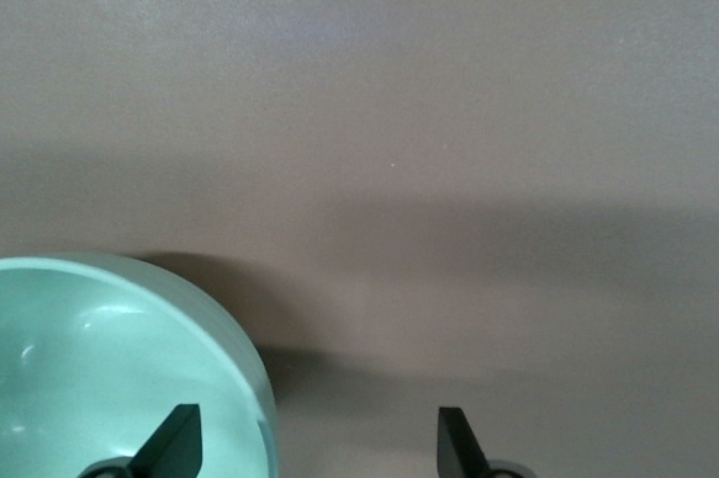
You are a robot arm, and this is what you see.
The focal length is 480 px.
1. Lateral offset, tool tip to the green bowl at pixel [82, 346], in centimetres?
10.0 left
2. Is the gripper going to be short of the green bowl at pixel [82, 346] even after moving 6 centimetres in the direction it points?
no
